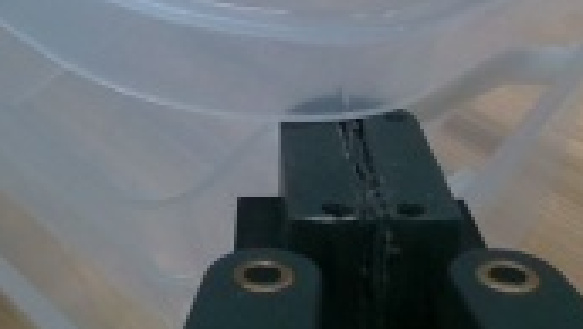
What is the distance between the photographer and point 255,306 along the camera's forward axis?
69 millimetres

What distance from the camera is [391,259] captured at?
0.08 metres

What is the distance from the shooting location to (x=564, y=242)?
0.27 metres

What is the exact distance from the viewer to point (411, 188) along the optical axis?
8.9 centimetres

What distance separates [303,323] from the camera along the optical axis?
67mm

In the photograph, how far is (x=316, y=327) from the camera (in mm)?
67

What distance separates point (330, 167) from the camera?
95mm
